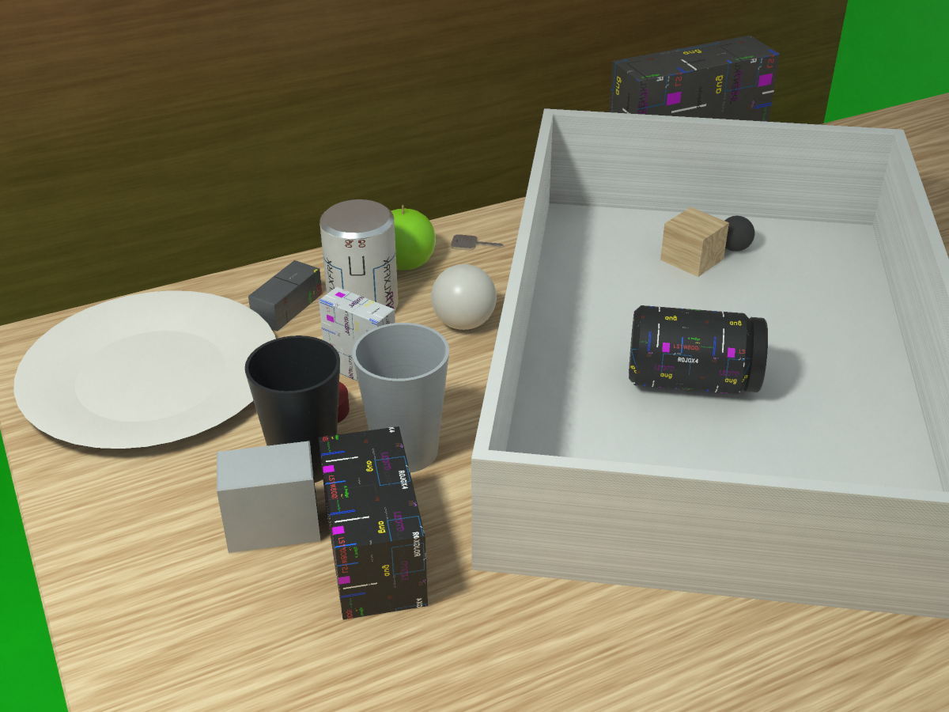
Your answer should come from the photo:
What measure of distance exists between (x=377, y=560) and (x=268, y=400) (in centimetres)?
17.2

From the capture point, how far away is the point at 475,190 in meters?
1.746

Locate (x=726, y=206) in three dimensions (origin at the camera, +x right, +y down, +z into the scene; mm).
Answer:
(296, -175, 1356)

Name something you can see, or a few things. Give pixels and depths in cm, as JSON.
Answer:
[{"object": "block", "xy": [267, 496], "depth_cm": 90.8}, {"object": "plate", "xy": [141, 369], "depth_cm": 112.6}]

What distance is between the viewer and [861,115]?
5.188ft

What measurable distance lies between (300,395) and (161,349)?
285 millimetres

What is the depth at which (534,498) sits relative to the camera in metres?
0.867

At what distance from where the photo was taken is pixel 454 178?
1.717m

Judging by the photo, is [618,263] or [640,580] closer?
[640,580]

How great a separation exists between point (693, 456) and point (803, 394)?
0.482 feet

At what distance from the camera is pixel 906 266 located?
3.854ft

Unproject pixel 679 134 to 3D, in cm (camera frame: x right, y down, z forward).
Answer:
(23.3, -25.1, 130.9)

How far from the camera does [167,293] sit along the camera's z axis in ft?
3.963

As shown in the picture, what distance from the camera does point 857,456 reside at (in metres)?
1.026

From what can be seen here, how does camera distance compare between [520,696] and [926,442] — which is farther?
[926,442]

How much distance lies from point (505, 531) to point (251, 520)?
0.204 meters

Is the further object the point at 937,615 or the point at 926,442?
the point at 926,442

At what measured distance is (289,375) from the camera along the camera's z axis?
3.291 ft
